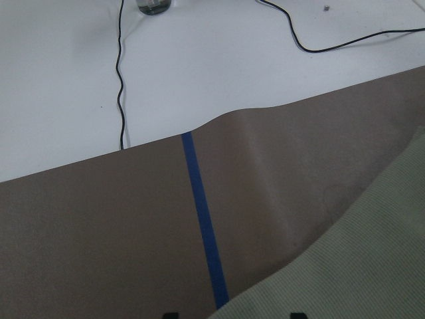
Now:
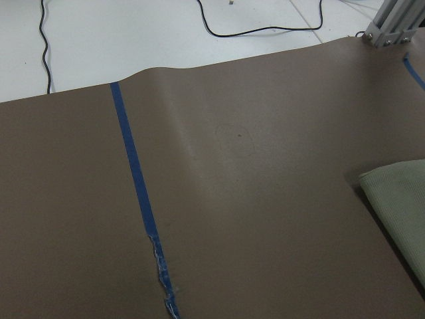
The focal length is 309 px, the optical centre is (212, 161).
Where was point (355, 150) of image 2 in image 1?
out of view
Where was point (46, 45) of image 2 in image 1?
[121, 85]
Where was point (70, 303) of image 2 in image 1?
out of view
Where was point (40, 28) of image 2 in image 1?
[117, 67]
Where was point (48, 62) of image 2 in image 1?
[123, 104]
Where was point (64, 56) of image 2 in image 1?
[138, 96]
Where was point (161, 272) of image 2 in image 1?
out of view
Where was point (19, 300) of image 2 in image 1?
out of view
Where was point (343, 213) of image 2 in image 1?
out of view
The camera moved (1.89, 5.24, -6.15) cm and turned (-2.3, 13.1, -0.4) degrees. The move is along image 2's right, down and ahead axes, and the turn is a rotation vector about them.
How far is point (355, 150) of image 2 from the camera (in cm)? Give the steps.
In image 1: out of view, so can't triangulate
Depth by eye ≈ 35.6 cm
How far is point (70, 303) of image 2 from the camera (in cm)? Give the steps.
In image 1: out of view, so can't triangulate
Depth by eye ≈ 25.4 cm
